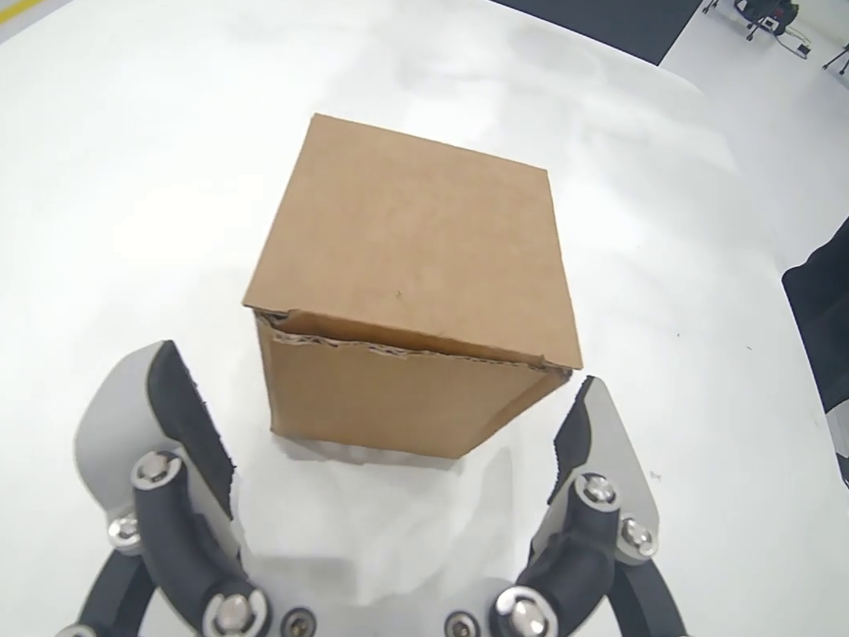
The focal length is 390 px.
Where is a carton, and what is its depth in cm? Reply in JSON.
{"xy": [412, 292], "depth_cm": 9.4}
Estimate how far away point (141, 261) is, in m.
0.183
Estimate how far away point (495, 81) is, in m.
0.323
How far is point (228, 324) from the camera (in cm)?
17.5
